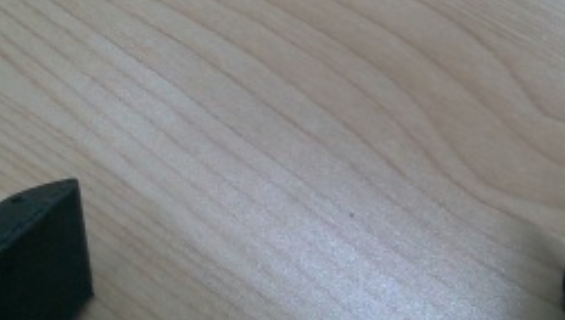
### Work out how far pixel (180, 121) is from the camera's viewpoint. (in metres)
Depth: 0.113 metres.

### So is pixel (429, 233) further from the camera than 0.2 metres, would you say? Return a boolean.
False

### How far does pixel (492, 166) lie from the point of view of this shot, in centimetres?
Somewhere near 10.8 centimetres.

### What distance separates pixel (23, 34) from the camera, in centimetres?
Somewhere near 12.5 centimetres.

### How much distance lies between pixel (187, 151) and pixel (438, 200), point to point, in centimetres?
5.6 centimetres

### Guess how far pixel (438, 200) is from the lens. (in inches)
It's 4.1 inches away.

